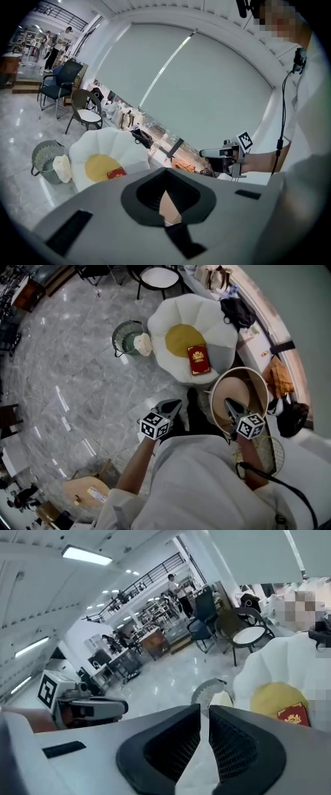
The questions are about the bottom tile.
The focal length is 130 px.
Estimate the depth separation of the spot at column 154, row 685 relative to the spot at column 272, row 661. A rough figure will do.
2.0 meters.
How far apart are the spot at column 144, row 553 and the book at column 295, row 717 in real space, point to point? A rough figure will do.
4.0 meters.
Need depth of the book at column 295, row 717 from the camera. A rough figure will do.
0.5 meters.
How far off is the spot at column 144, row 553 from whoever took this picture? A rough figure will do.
2.8 meters.
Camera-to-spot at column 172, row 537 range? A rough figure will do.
2.5 meters.
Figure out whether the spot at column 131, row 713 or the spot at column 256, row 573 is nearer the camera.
The spot at column 256, row 573.
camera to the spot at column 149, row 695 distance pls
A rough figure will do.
2.6 meters.
